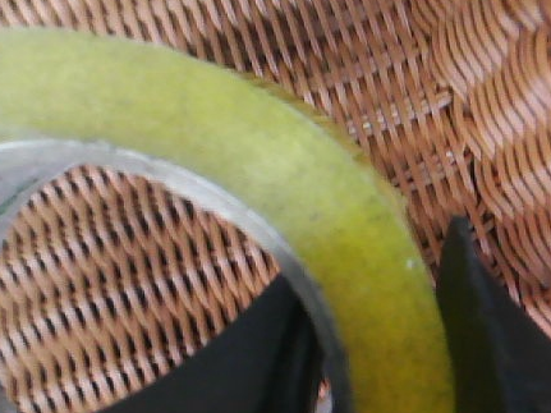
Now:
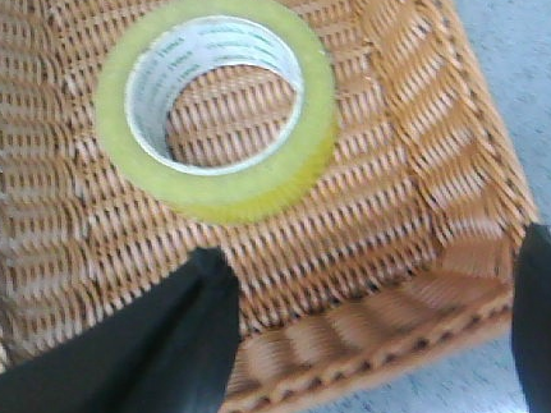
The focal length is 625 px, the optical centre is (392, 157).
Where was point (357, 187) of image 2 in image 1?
hidden
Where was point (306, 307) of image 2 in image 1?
out of view
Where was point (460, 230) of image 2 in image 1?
out of view
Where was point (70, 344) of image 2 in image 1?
on the gripper
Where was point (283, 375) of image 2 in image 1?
out of view
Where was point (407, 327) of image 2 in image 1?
out of view
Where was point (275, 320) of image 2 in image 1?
out of view
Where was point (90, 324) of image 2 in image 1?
out of view
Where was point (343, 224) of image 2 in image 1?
out of view
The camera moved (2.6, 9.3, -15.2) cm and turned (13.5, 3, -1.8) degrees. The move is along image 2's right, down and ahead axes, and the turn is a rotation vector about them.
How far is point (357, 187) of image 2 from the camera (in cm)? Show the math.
In image 1: hidden, so can't triangulate
Estimated depth ≈ 33.7 cm
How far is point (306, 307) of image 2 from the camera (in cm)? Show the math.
In image 1: out of view, so can't triangulate
Estimated depth ≈ 31.7 cm
